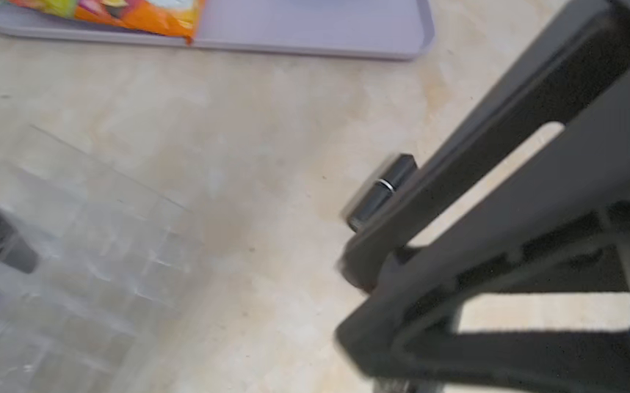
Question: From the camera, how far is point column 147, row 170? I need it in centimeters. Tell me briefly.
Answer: 37.5 cm.

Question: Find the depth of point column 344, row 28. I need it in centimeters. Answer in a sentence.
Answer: I'd estimate 46.2 cm.

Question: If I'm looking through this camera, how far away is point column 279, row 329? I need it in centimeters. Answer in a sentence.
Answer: The camera is 33.4 cm from point column 279, row 329.

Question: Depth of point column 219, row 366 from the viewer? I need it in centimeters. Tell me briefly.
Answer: Depth: 31.9 cm.

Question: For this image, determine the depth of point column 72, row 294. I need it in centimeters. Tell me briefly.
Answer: Maybe 32.8 cm.

